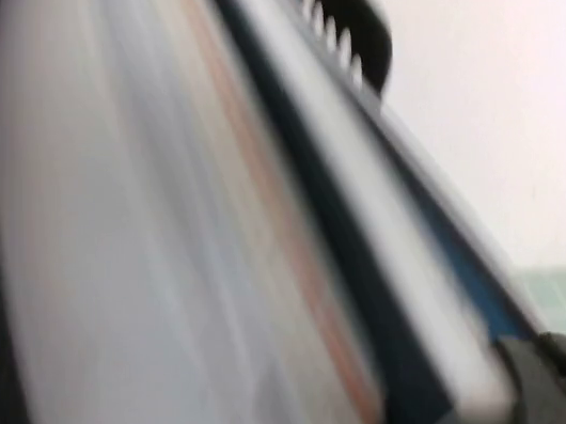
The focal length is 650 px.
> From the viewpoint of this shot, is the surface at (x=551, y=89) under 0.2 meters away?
no
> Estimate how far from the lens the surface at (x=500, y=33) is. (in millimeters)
around 407 millimeters
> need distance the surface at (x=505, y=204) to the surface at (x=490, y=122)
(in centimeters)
around 12.9 centimeters
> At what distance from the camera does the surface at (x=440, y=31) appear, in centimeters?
around 38.5 centimeters
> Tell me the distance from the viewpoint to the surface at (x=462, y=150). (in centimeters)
around 49.0 centimeters
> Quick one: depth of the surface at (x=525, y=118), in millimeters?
around 489 millimeters
